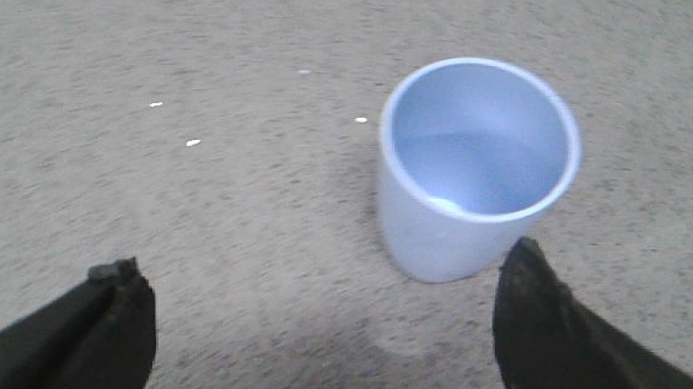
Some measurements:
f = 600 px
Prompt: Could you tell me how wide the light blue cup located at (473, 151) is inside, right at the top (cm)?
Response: 7

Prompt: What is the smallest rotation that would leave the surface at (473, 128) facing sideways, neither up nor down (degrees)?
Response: 0

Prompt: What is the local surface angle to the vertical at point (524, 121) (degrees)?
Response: 7

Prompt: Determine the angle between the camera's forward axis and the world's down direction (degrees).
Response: 29

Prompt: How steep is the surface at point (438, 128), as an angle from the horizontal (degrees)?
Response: 89

